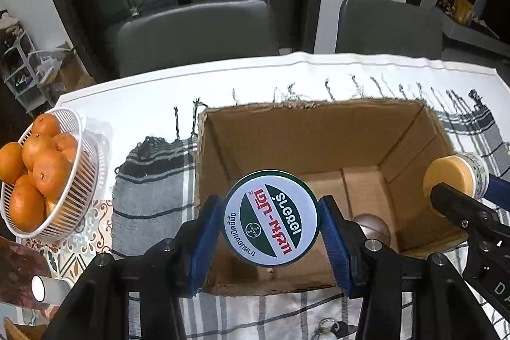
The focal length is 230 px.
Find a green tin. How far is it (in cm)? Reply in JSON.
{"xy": [271, 223], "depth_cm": 10.1}
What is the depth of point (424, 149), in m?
0.218
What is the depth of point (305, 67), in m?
0.456
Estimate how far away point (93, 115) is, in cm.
39.2
